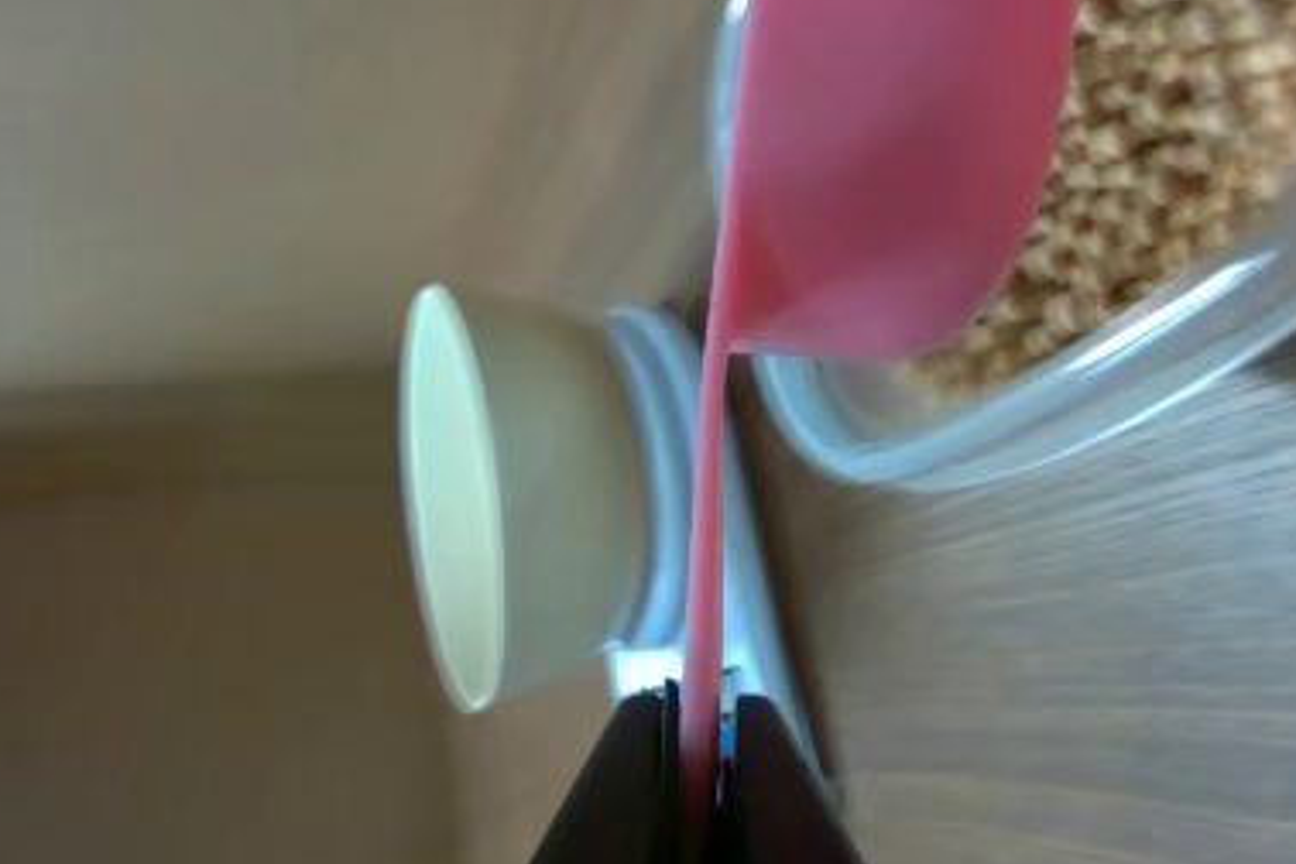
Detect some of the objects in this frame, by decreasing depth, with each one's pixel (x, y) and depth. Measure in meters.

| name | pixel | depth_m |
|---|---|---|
| white plastic stand | [660, 361] | 0.429 |
| white cup | [526, 502] | 0.372 |

